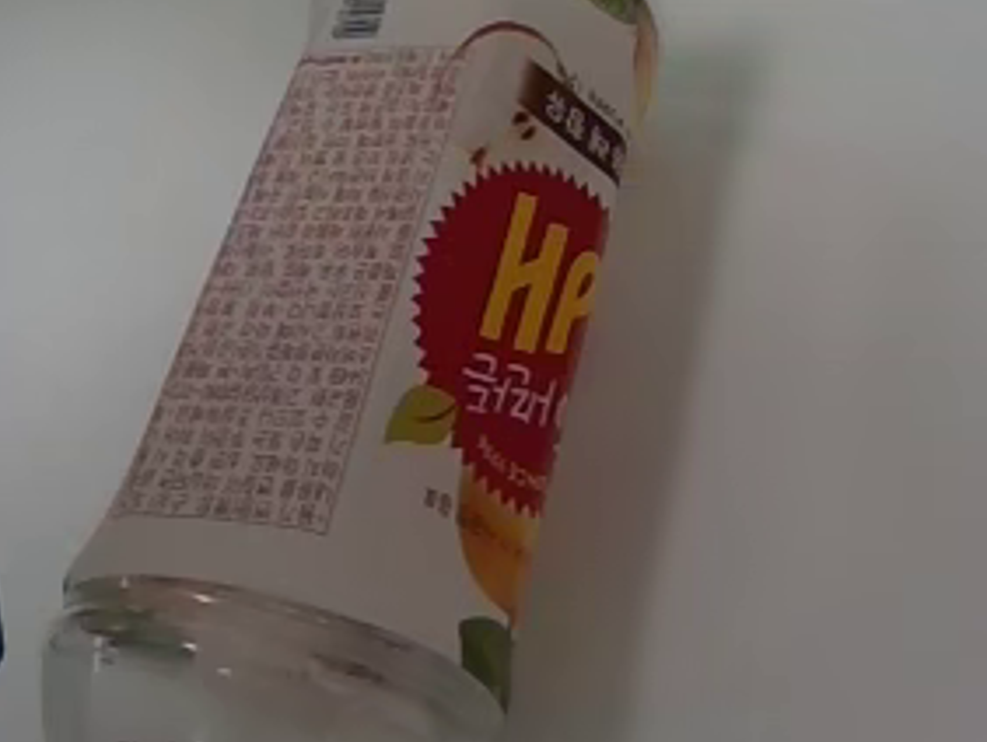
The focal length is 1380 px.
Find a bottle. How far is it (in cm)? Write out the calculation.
Pixel: (302, 614)
Edge pixels: (123, 489), (515, 620)
Span in the image = √((515 - 123)² + (620 - 489)²) = 413 px
True span ≈ 5.9 cm
Depth = focal length × true span / span in the image = 1380 × 5.9 / 413 = 19.7 cm
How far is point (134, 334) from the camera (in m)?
0.305
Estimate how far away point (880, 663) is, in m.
0.212
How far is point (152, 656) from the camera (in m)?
0.180
